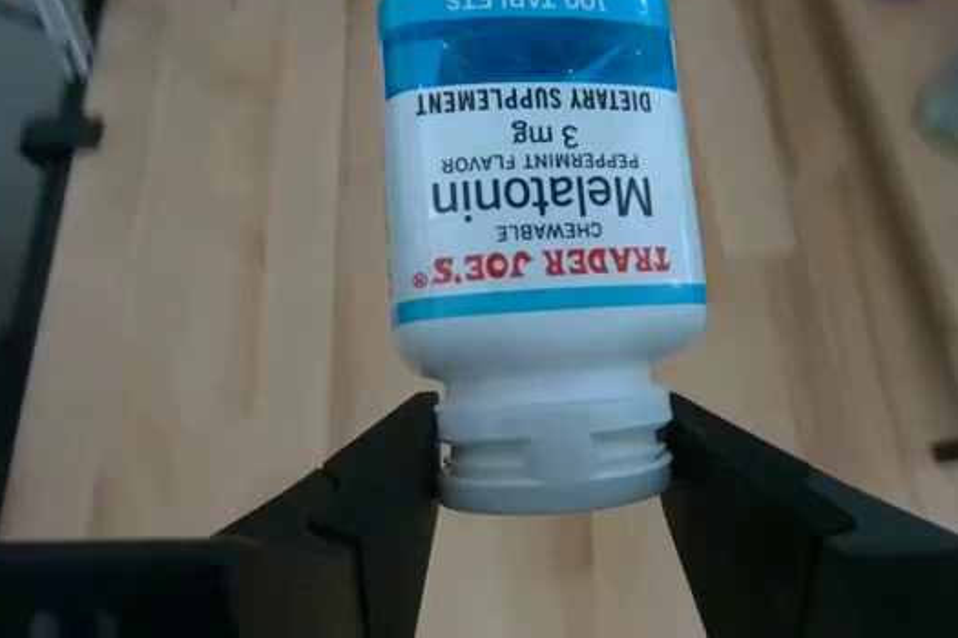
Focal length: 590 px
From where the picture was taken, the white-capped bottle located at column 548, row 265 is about 0.08 m away.
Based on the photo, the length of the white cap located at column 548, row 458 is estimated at 0.03 m.
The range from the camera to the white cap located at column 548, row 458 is 0.08 m.
